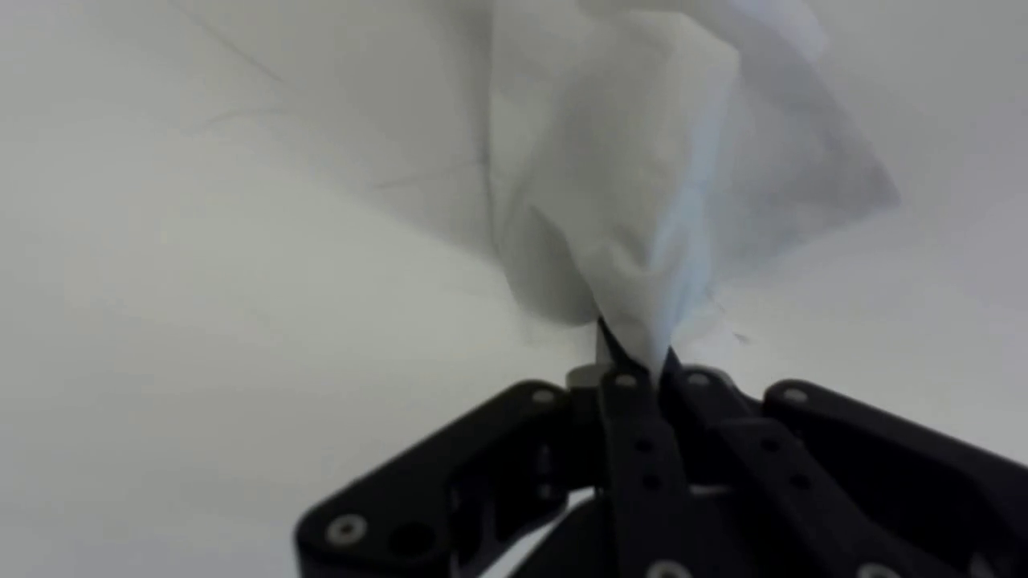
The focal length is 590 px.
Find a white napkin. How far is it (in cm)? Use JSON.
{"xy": [679, 155], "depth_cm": 14.2}
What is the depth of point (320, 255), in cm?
16.7
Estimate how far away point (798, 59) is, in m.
0.158
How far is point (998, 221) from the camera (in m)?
0.183
